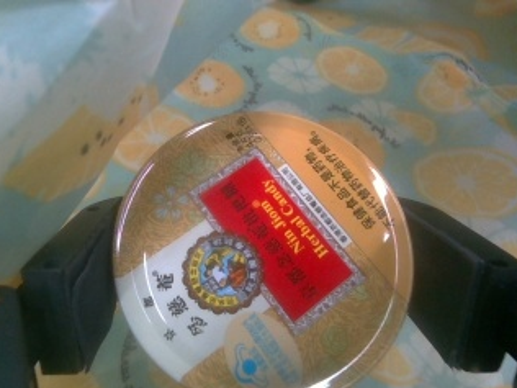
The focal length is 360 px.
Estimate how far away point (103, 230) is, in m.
0.07
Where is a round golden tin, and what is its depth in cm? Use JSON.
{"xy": [259, 252], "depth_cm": 7.2}
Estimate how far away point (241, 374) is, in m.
0.07
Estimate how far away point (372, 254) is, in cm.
7.2
